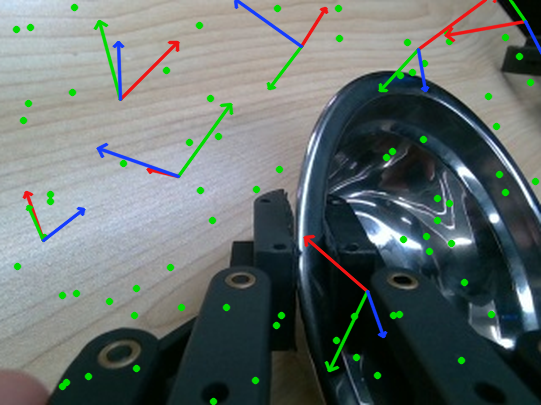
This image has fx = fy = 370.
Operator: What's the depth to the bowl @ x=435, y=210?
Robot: 17.7 cm, roughly.
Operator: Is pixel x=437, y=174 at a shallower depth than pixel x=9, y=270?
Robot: No.
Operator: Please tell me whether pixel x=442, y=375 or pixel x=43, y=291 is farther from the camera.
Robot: Pixel x=43, y=291, I'd say.
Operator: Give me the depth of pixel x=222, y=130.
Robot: It's roughly 15.7 cm from the lens.
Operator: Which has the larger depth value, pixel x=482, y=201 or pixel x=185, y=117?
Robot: That would be pixel x=482, y=201.
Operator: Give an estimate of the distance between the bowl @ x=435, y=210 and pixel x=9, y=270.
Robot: 17.0 cm or so.
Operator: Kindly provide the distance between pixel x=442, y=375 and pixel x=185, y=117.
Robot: The distance is about 13.1 cm.
